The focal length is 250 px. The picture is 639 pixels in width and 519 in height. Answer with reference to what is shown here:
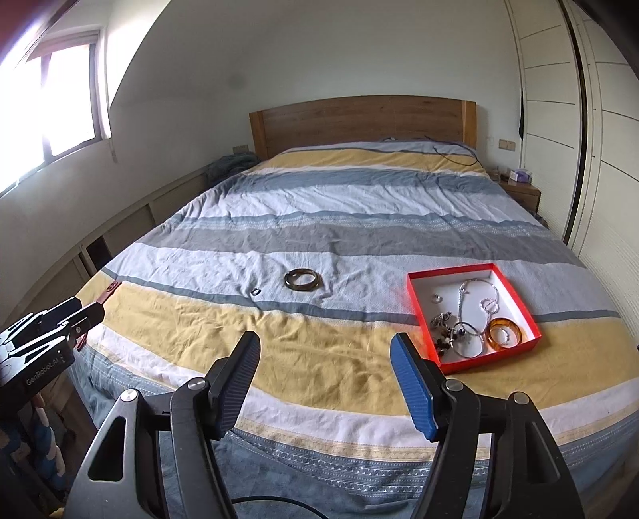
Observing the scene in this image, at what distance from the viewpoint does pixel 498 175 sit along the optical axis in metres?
1.440

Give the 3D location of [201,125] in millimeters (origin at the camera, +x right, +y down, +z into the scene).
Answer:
(-1099, -1300, 1696)

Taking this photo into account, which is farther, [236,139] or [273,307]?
[236,139]

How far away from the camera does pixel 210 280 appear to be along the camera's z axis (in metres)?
0.563

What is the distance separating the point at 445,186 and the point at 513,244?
573mm

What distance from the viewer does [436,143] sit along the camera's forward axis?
142.5 centimetres

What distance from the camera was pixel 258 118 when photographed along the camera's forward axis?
5.706 ft

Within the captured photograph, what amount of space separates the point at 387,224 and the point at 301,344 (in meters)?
0.454

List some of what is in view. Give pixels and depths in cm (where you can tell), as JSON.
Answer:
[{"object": "small ring", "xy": [256, 292]}, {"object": "dark brown bangle", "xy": [302, 278]}, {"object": "red tray", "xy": [416, 304], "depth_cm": 39.7}, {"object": "orange bangle", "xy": [504, 333]}]

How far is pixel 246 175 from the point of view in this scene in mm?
1499

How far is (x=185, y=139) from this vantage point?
5.186 ft

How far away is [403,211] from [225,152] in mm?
1981

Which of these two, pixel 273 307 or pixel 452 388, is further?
pixel 273 307

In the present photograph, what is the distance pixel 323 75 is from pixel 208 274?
180.3cm

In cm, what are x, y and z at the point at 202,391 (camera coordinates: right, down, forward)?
(-4.1, 4.0, 6.8)

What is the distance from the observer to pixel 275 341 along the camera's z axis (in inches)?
15.46

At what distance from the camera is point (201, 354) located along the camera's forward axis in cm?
37.7

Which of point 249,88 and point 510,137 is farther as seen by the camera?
point 249,88
